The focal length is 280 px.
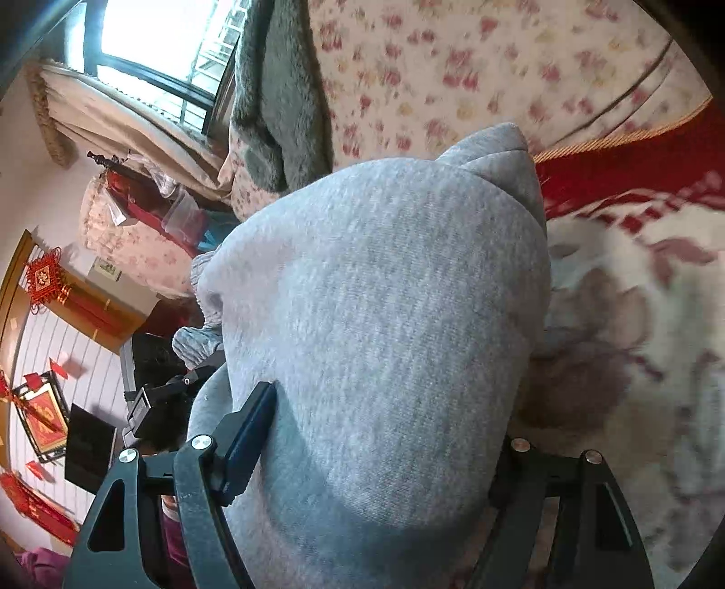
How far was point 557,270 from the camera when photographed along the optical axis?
0.603ft

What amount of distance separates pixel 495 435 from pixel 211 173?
1.20 metres

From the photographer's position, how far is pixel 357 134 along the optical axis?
0.43 m

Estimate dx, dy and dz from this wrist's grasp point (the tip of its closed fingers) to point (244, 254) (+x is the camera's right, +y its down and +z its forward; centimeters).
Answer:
(-5.9, -6.5, 0.1)

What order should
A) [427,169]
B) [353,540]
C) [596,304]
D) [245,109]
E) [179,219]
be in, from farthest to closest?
[179,219] > [245,109] > [596,304] > [427,169] > [353,540]

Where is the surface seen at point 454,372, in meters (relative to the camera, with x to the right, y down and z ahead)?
(0.027, 0.017, 0.075)

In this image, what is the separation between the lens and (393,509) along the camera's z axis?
0.219 ft

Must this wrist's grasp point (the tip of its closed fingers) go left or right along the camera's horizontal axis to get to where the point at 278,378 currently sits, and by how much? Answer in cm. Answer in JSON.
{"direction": "left", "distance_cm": 3.2}

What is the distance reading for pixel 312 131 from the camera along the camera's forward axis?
1.497 ft

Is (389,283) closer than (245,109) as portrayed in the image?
Yes

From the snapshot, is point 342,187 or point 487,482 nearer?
point 487,482

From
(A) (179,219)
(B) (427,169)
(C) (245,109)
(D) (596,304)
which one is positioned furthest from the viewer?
(A) (179,219)

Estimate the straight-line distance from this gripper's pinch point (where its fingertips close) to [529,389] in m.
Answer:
0.12

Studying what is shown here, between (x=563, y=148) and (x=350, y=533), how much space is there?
393 mm

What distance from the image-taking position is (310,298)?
0.10m

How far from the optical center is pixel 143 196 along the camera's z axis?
3.202 ft

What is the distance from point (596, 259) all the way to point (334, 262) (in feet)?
0.68

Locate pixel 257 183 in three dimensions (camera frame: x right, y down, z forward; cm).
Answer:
(-25.8, -32.6, 62.1)

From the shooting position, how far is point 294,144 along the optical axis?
48.3 cm

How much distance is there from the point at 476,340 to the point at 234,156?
2.926ft

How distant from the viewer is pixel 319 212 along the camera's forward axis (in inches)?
4.12

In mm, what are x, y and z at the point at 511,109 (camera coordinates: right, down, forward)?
(189, -251, 238)

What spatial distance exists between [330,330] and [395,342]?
0.02m

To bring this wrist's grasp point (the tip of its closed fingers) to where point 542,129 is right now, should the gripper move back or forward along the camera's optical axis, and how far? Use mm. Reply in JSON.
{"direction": "forward", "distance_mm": 98}

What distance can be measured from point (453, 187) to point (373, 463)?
0.09 meters

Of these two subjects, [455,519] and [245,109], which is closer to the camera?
[455,519]

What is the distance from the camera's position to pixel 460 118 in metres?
0.29
